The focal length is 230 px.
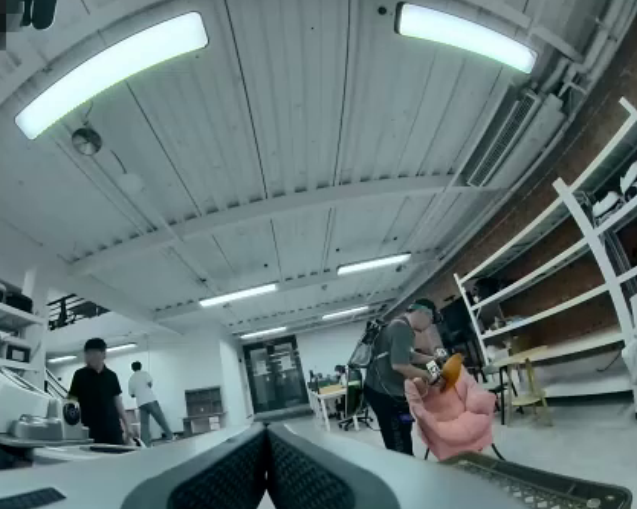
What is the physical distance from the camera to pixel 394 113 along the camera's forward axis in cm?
209.9

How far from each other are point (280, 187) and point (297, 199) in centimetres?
22.0

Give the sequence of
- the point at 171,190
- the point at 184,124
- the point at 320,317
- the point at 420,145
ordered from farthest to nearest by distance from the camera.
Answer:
1. the point at 320,317
2. the point at 420,145
3. the point at 171,190
4. the point at 184,124

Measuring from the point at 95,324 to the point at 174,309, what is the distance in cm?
202.2

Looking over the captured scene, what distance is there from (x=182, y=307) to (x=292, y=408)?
3212mm

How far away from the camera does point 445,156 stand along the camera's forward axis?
2.718 meters

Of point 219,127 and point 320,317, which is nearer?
point 219,127

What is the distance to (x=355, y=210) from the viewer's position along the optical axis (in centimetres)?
315.9

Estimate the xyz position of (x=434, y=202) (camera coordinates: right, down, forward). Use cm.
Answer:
(169.2, -78.8, 339.6)

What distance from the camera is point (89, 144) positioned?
3.127 feet

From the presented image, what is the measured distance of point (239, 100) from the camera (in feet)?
5.204

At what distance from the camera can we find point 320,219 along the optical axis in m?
3.126

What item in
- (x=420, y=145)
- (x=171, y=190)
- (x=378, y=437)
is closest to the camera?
(x=171, y=190)

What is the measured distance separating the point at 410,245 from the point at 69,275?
5.313 meters

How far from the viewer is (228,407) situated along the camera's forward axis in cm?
366.7

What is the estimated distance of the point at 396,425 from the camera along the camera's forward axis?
144.7 cm

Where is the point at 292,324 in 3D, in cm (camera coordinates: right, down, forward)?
(-56.0, 158.6, 505.6)

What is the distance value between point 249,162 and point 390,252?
128.46 inches

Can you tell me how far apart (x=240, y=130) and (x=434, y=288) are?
197.13 inches

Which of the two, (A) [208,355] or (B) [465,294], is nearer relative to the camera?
(B) [465,294]

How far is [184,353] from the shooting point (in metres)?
3.960

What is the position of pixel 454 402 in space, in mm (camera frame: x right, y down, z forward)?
(1327, 1260, 1770)

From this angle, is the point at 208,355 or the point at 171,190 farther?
the point at 208,355
